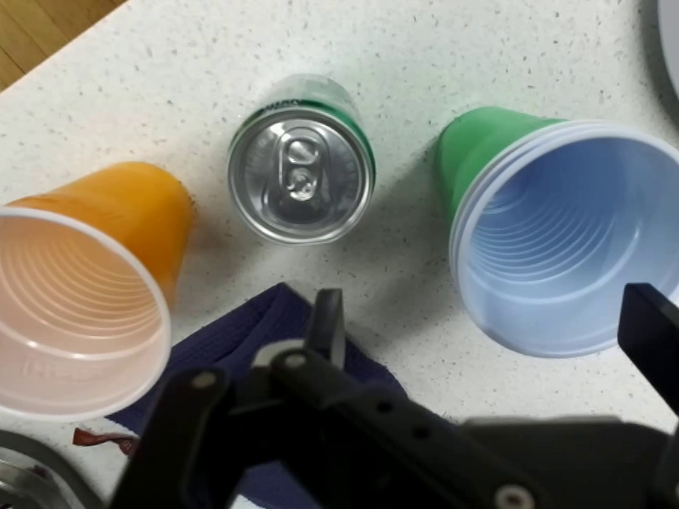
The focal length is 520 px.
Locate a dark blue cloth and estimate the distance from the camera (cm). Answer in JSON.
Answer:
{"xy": [232, 340], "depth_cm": 33.4}

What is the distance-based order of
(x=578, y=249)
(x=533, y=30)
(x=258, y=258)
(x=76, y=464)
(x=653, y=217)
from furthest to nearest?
(x=76, y=464), (x=258, y=258), (x=533, y=30), (x=578, y=249), (x=653, y=217)

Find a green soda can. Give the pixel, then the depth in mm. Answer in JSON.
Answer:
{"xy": [300, 174], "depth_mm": 193}

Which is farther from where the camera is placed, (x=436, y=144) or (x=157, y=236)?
(x=436, y=144)

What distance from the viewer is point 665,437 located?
87 mm

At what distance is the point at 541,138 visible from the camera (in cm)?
17.1

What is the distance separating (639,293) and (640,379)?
0.931 ft

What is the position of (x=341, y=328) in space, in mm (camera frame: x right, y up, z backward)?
(1, -21, -145)

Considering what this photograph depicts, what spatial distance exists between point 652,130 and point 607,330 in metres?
0.15

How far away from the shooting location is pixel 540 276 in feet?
0.77

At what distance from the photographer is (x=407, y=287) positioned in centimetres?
33.1

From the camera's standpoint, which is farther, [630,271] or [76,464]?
[76,464]

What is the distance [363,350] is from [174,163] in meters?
0.17

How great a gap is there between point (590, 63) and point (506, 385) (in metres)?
0.22

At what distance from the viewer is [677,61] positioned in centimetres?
26.6

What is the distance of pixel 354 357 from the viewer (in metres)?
0.34

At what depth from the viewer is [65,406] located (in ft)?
0.72

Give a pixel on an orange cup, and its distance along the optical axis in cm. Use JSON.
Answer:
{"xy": [147, 204], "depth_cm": 23.8}

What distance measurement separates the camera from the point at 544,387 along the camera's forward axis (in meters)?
0.37

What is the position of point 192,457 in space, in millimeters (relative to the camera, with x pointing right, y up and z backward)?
(-25, -34, -90)
